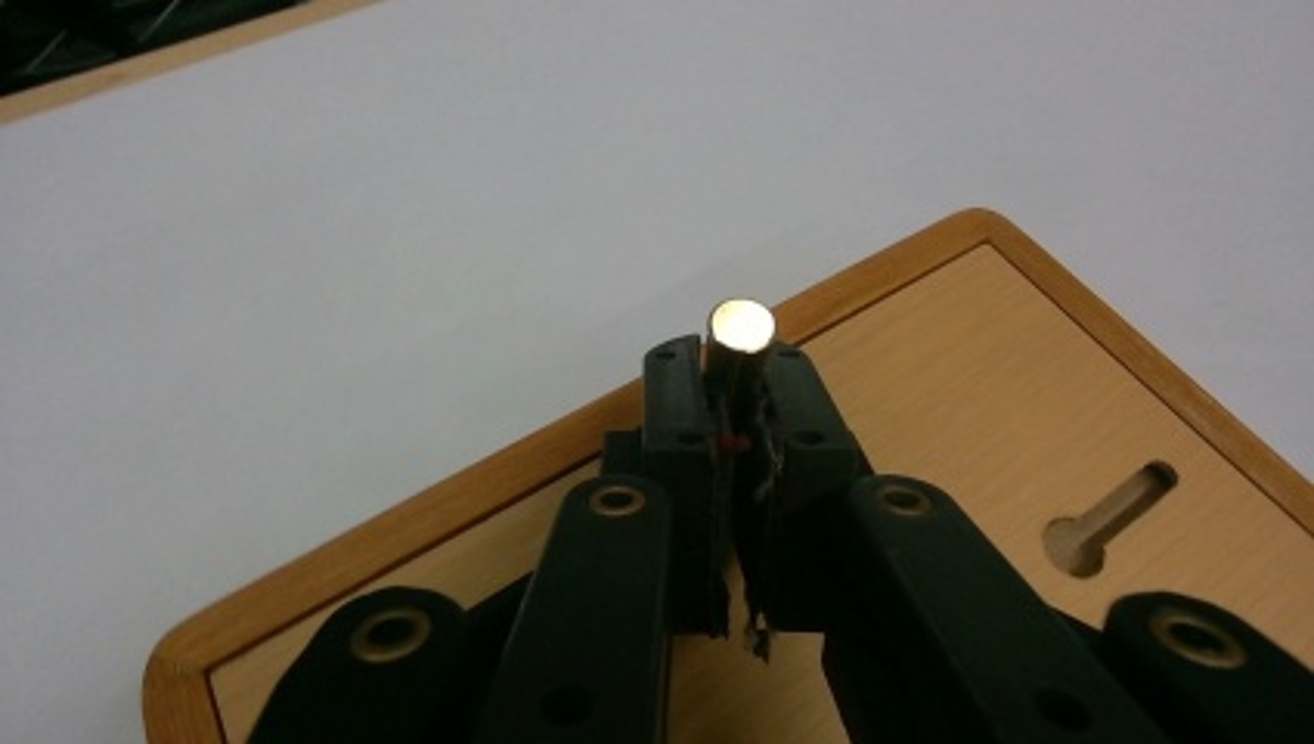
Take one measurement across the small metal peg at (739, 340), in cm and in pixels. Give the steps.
Actual size ≈ 1.4 cm
Opposite edges: (728, 409), (746, 302)
Size in pixels = √((746 - 728)² + (409 - 302)²) = 109 px
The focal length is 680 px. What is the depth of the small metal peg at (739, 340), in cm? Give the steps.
Distance from the camera = focal length × actual size / size in pixels = 680 × 1.4 / 109 = 8.7 cm
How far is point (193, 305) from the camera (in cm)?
17.1
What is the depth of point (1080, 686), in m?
0.047
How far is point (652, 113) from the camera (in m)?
0.212
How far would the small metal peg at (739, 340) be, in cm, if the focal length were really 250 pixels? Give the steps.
Distance from the camera = focal length × actual size / size in pixels = 250 × 1.4 / 109 = 3.2 cm
